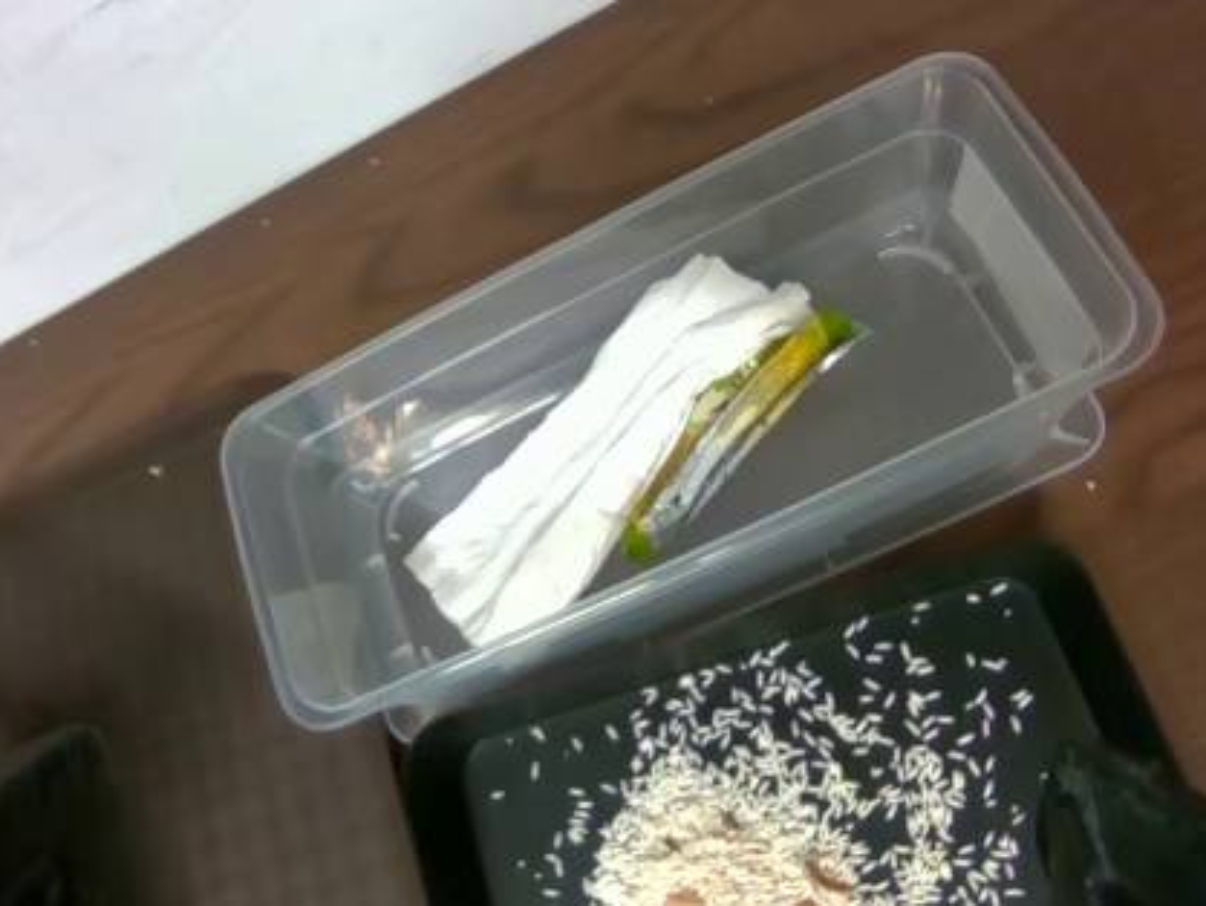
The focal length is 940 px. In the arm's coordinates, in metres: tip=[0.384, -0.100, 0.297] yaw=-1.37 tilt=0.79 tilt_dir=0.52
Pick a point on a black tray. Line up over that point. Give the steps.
Black tray: pixel (480, 832)
Spot straight below the gripper: (799, 783)
Gap right in the image ≈ -0.135 m
Gap up in the image ≈ -0.021 m
Image right, in the arm's axes = (cos(yaw), sin(yaw)) = (cos(-1.37), sin(-1.37)) = (0.199, -0.980)
Image up, in the arm's axes = (-sin(yaw), cos(yaw)) = (0.980, 0.199)
Move = gap right * image right + gap up * image up = -0.135 * (0.199, -0.980) + (-0.021) * (0.980, 0.199) = (-0.047, 0.128) m
New position = tip + move = (0.384, -0.100) + (-0.047, 0.128) = (0.337, 0.028) m
Distance to move = sqrt((-0.047)^2 + 0.128^2) = 0.136 m
Lined up before moving (within 0.02 m)? 0.136 >= 0.02, so no
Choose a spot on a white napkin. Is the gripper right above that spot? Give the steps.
White napkin: pixel (506, 558)
Spot straight below the gripper: (799, 783)
Gap right in the image ≈ -0.117 m
Gap up in the image ≈ 0.093 m
Image right, in the arm's axes = (cos(yaw), sin(yaw)) = (cos(-1.37), sin(-1.37)) = (0.199, -0.980)
Image up, in the arm's axes = (-sin(yaw), cos(yaw)) = (0.980, 0.199)
Move = gap right * image right + gap up * image up = -0.117 * (0.199, -0.980) + 0.093 * (0.980, 0.199) = (0.068, 0.133) m
New position = tip + move = (0.384, -0.100) + (0.068, 0.133) = (0.452, 0.033) m
Distance to move = sqrt(0.068^2 + 0.133^2) = 0.149 m
Lined up (within 0.02 m)? 0.149 >= 0.02, so no
